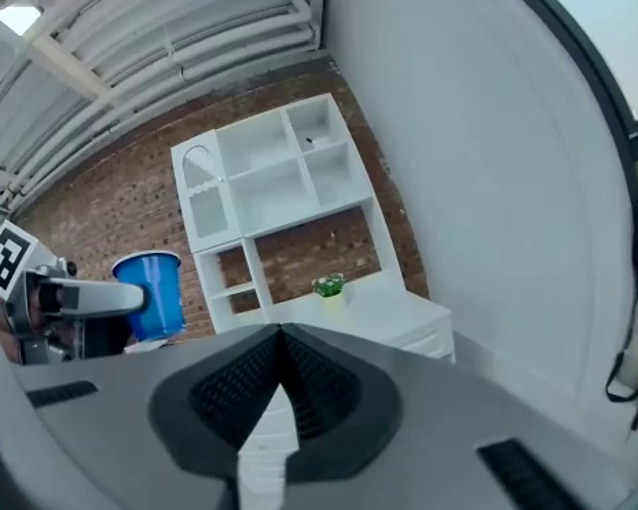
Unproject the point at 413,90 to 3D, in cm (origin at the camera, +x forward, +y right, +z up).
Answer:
(80.2, 49.5, 77.3)

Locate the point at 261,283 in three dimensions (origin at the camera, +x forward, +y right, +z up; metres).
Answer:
(1.143, -0.316, -0.168)

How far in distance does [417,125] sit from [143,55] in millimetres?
2082

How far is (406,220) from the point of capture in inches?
55.32

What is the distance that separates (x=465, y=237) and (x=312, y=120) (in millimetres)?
1111

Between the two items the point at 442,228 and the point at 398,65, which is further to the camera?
the point at 442,228

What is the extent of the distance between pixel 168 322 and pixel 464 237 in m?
1.167

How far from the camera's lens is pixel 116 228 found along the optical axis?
1222mm

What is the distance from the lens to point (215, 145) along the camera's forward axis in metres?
0.952

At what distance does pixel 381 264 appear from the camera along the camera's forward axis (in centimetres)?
128.4

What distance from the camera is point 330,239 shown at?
1362mm

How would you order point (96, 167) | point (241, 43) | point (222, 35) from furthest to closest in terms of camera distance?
1. point (96, 167)
2. point (241, 43)
3. point (222, 35)

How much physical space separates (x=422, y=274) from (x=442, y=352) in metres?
0.785

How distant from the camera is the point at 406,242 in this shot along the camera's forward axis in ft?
4.629

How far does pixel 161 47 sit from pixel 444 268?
258.6 cm

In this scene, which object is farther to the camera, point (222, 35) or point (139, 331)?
point (222, 35)

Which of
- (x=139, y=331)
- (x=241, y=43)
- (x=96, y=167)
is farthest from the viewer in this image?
(x=96, y=167)

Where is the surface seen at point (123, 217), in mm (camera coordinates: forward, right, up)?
(1223, -1584, 254)

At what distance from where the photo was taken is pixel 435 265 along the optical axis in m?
1.289

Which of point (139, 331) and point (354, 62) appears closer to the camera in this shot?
point (139, 331)

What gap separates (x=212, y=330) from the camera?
132.6 cm

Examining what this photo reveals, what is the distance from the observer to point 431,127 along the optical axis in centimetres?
83.6

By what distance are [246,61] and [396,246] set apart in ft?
5.746
